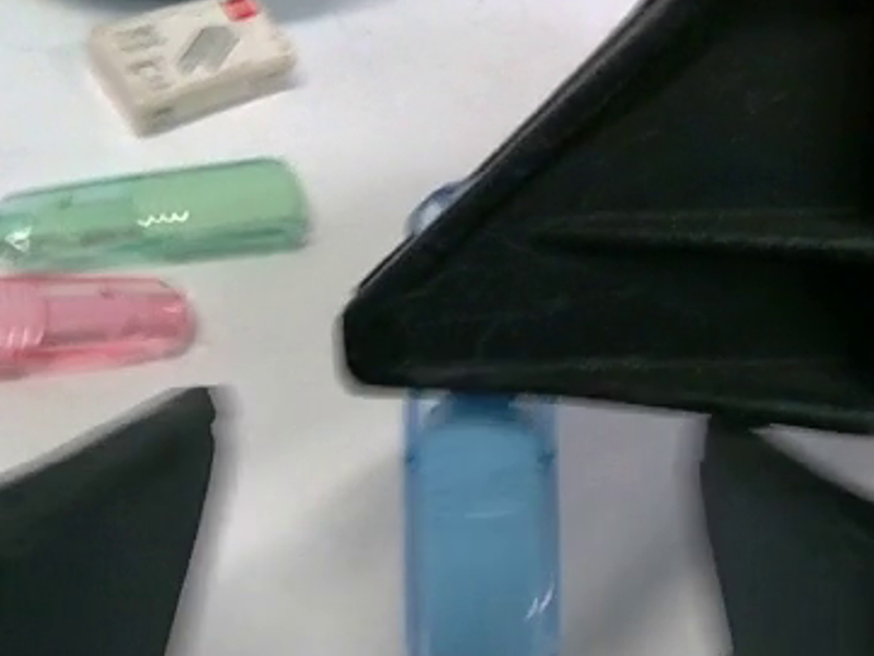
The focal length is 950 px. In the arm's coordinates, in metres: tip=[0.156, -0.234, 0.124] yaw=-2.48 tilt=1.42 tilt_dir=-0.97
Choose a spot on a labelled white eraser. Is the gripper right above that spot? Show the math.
Labelled white eraser: at (180, 64)
Where the gripper would land: (450, 422)
Offset right in the picture ≈ -0.054 m
Offset up in the picture ≈ 0.146 m
Picture right, in the arm's axes = (cos(yaw), sin(yaw)) = (cos(-2.48), sin(-2.48)) = (-0.789, -0.614)
Picture up, in the arm's axes = (-sin(yaw), cos(yaw)) = (0.614, -0.789)
Move = offset right * picture right + offset up * picture up = -0.054 * (-0.789, -0.614) + 0.146 * (0.614, -0.789) = (0.132, -0.082) m
New position = tip + move = (0.156, -0.234) + (0.132, -0.082) = (0.288, -0.316) m
Distance to move = sqrt(0.132^2 + (-0.082)^2) = 0.155 m
Lined up (within 0.02 m)? 0.155 >= 0.02, so no
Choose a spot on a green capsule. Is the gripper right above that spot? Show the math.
Green capsule: at (228, 209)
Where the gripper would land: (450, 422)
Offset right in the picture ≈ -0.032 m
Offset up in the picture ≈ 0.101 m
Picture right, in the arm's axes = (cos(yaw), sin(yaw)) = (cos(-2.48), sin(-2.48)) = (-0.789, -0.614)
Picture up, in the arm's axes = (-sin(yaw), cos(yaw)) = (0.614, -0.789)
Move = offset right * picture right + offset up * picture up = -0.032 * (-0.789, -0.614) + 0.101 * (0.614, -0.789) = (0.087, -0.060) m
New position = tip + move = (0.156, -0.234) + (0.087, -0.060) = (0.243, -0.294) m
Distance to move = sqrt(0.087^2 + (-0.060)^2) = 0.106 m
Lined up (within 0.02 m)? 0.106 >= 0.02, so no
